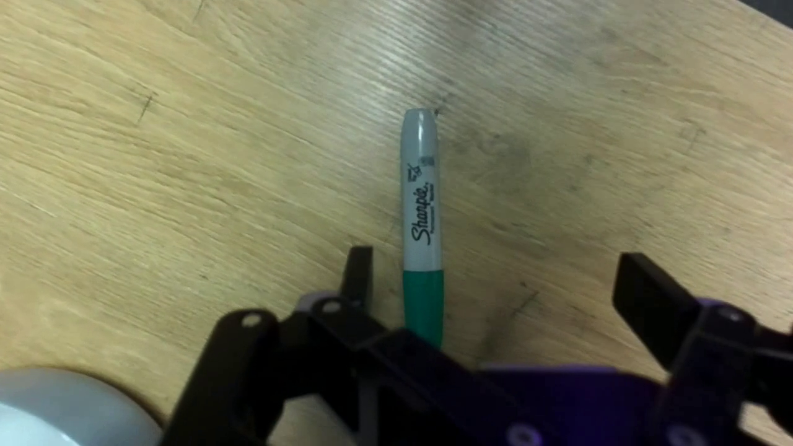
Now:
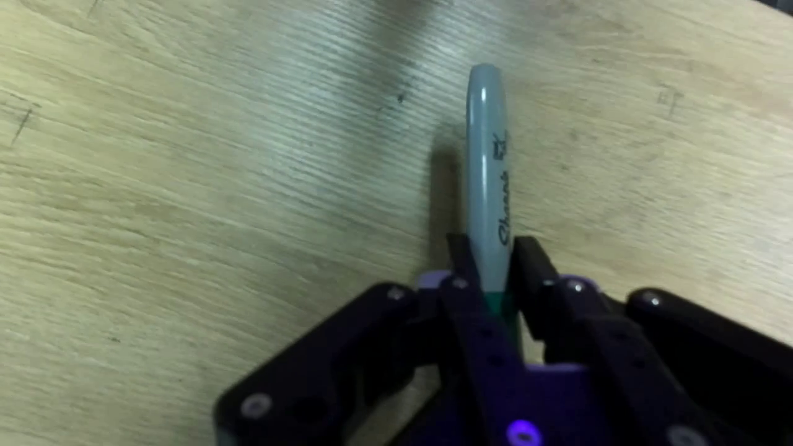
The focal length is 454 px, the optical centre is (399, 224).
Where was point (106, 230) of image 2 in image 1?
[200, 196]
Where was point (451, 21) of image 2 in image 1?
[492, 44]
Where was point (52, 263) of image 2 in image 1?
[163, 216]
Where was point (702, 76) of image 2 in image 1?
[732, 114]
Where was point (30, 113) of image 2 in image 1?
[150, 99]
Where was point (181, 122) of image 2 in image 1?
[258, 117]
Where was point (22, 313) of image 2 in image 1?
[143, 249]
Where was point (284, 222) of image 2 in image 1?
[329, 206]
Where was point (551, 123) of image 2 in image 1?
[569, 146]
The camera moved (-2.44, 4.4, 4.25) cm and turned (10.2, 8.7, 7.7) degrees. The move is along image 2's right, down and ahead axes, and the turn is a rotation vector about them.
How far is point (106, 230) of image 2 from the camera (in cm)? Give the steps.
In image 1: (200, 196)
Lens distortion: small
Corrected for the turn = (200, 196) rotated by (-10.2, -8.7, -7.7) degrees = (112, 313)
Shift in y = 313 − 230 = 83 px
Pixels from centre = 313 − 224 = 89 px
Depth = (focal length × move down − pixels from centre × move ahead) / shift = (454 × 4.4 − 89 × 4.25) / 83 = (1997.6 − 378.25) / 83 = 1619.35 / 83 = 19.5 cm
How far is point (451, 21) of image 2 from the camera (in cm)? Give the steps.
In image 1: (492, 44)
Lens distortion: small
Corrected for the turn = (492, 44) rotated by (-10.2, -8.7, -7.7) degrees = (401, 129)
Shift in y = 129 − 21 = 108 px
Pixels from centre = 129 − 224 = -95 px
Depth = (focal length × move down − pixels from centre × move ahead) / shift = (454 × 4.4 − (-95) × 4.25) / 108 = (1997.6 − (-403.75)) / 108 = 2401.35 / 108 = 22.2 cm
